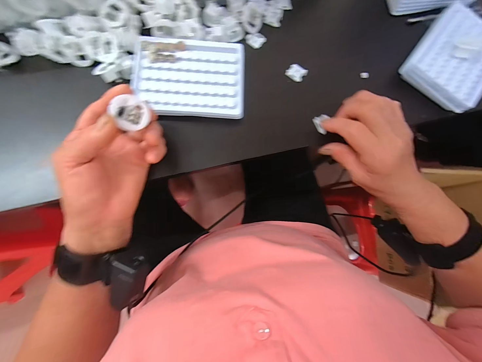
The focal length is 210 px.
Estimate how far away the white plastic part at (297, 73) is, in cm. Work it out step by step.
Edges: (285, 70), (302, 80)
True size ≈ 2.7 cm
Size in pixels = √((302 - 285)² + (80 - 70)²) = 20 px
Distance = focal length × true size / size in pixels = 210 × 2.7 / 20 = 28.4 cm
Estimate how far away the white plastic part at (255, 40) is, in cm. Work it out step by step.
Edges: (245, 39), (266, 39)
True size ≈ 3.0 cm
Size in pixels = 266 - 245 = 21 px
Distance = focal length × true size / size in pixels = 210 × 3.0 / 21 = 30.0 cm
